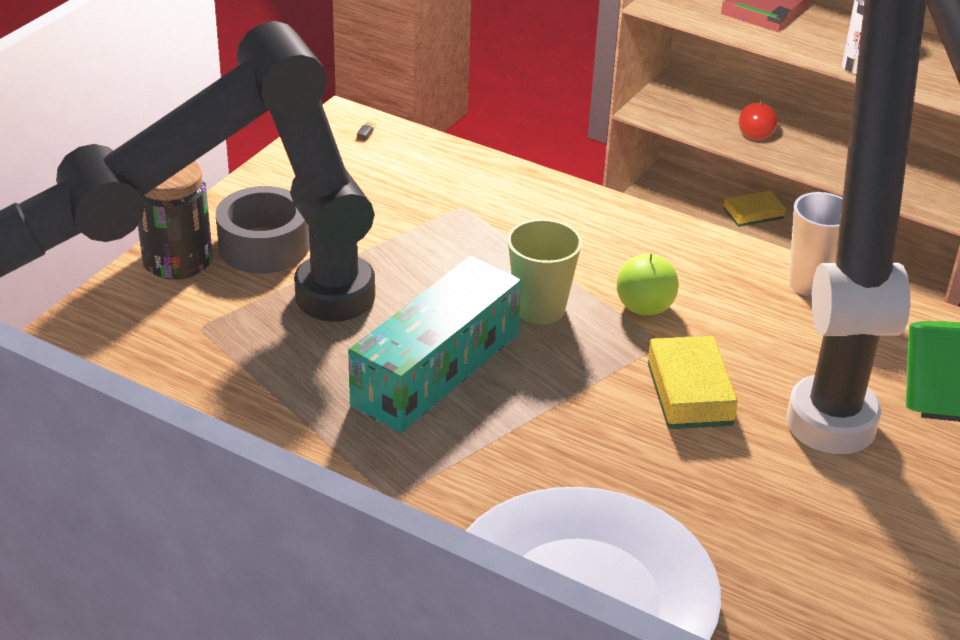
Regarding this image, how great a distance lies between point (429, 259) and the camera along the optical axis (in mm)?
1736

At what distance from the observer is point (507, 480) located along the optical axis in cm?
146.3

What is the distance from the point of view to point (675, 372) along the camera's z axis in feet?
5.063

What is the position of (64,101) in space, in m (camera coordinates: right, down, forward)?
(-0.501, -0.263, 1.858)

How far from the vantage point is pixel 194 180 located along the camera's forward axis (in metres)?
1.633

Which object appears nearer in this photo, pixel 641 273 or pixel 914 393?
pixel 914 393

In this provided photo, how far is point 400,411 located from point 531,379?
0.159 metres

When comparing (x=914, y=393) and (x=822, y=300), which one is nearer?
(x=914, y=393)

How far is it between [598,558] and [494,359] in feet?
0.963

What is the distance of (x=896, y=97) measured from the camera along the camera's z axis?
133.8cm

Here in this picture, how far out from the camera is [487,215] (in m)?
1.808

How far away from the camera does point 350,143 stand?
192.3 cm

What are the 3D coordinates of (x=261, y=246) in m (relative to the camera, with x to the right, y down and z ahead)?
(-0.239, -0.080, 1.684)

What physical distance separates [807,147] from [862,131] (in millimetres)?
1523

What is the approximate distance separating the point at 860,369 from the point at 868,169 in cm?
20.4

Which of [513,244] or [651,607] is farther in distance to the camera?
[513,244]

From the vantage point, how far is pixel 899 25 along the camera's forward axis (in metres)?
1.313
